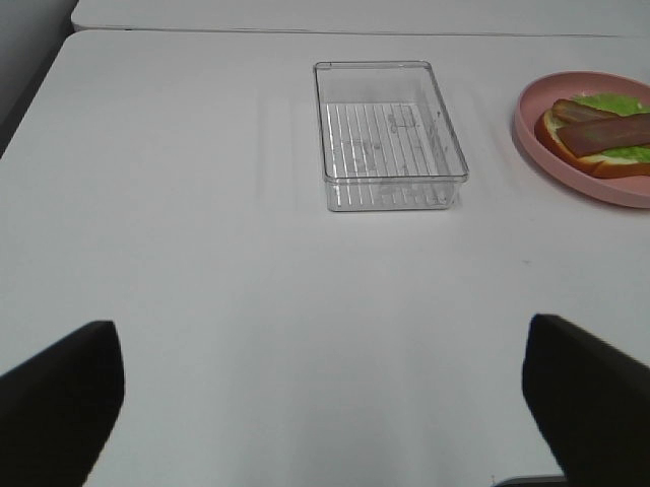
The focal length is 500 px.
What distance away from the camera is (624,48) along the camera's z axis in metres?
0.689

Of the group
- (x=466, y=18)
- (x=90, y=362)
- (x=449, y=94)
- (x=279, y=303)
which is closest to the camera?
(x=90, y=362)

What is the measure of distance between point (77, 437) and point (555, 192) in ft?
1.644

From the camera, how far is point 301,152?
53.3 centimetres

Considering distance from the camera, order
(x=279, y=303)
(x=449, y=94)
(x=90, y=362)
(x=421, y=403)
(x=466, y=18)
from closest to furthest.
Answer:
(x=90, y=362) < (x=421, y=403) < (x=279, y=303) < (x=449, y=94) < (x=466, y=18)

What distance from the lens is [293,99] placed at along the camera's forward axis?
23.33 inches

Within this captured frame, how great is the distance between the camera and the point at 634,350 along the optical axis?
396 millimetres

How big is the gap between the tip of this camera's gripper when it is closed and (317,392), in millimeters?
261

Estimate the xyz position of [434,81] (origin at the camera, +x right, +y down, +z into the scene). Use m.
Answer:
(0.121, -0.152, 0.545)

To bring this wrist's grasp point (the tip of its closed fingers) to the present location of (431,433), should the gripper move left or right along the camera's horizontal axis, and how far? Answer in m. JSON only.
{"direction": "right", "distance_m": 0.075}

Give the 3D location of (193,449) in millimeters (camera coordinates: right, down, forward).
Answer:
(-86, 153, 337)

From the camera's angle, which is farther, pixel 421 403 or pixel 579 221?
pixel 579 221

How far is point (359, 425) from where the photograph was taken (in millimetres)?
350

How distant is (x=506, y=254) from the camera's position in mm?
455

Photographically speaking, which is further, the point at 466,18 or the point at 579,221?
the point at 466,18

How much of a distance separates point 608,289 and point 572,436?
384mm

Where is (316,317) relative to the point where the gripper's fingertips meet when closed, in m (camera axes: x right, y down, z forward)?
(-0.005, 0.046, 0.284)

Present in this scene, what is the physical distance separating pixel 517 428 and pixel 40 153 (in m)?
0.503

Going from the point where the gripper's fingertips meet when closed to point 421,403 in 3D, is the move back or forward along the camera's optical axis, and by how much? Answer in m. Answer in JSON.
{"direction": "forward", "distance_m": 0.241}

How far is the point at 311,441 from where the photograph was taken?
34.2 cm

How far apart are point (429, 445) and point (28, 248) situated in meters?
0.365

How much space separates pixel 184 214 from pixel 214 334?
0.429ft

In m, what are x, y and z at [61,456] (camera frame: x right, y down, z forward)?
(-0.049, 0.044, 0.094)

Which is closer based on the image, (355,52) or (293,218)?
(293,218)

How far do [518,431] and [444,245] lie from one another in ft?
0.546

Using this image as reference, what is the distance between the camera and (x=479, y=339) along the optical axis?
39.8 centimetres

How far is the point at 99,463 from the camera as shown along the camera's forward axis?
0.329m
